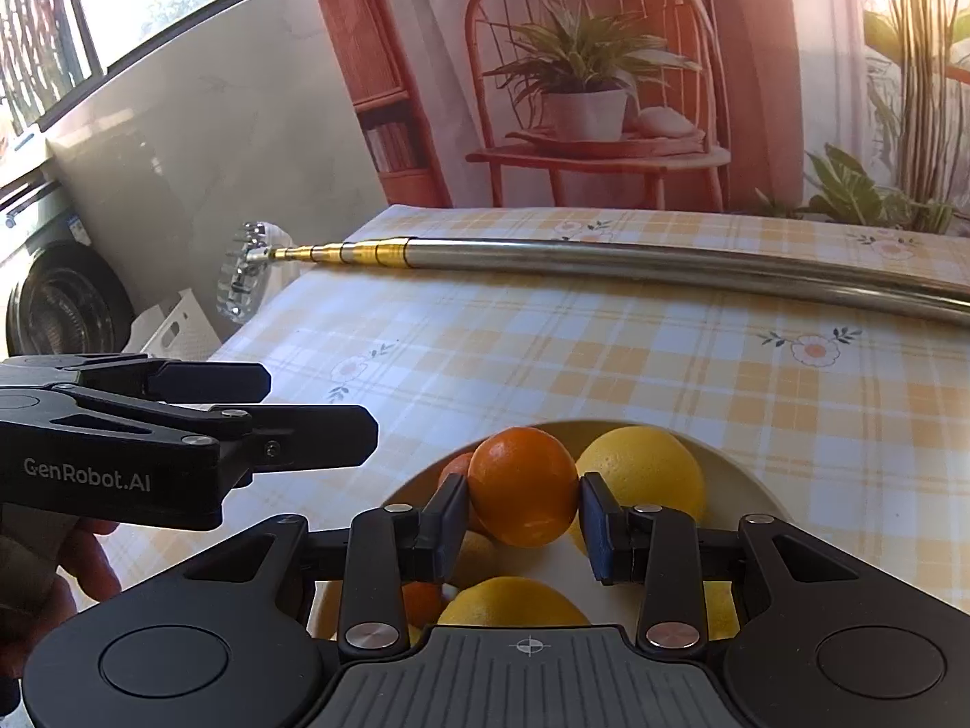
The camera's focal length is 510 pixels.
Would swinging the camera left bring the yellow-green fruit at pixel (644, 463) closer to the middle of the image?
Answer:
no
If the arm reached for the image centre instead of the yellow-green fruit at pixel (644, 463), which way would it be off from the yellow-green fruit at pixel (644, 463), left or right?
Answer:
left
